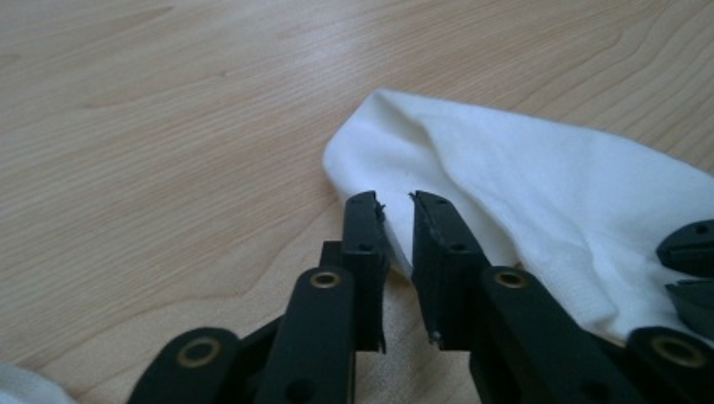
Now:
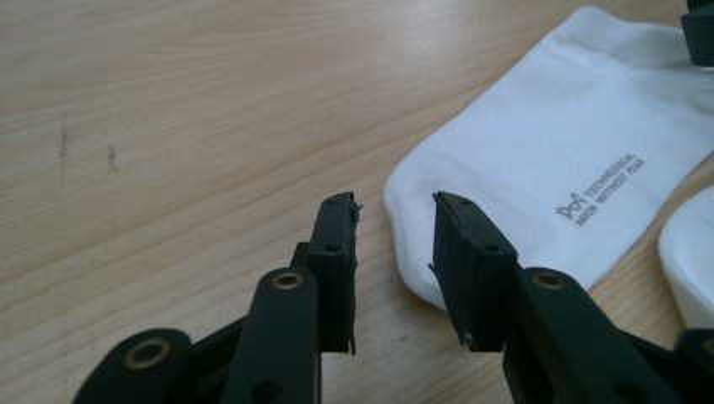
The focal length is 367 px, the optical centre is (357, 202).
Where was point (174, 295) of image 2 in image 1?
out of view
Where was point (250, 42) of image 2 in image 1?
out of view
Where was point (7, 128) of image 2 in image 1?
out of view
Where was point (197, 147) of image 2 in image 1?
out of view
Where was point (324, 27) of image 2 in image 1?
out of view
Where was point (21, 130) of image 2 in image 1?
out of view
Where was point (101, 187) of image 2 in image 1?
out of view
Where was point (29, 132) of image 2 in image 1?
out of view
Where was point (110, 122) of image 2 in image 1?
out of view
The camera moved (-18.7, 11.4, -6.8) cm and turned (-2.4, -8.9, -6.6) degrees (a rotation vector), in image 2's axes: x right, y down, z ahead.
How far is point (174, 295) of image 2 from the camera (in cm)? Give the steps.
Match in image 1: out of view, so can't triangulate
Estimated depth: about 12.9 cm
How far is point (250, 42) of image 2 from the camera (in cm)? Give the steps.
Match in image 1: out of view, so can't triangulate
Estimated depth: about 19.4 cm
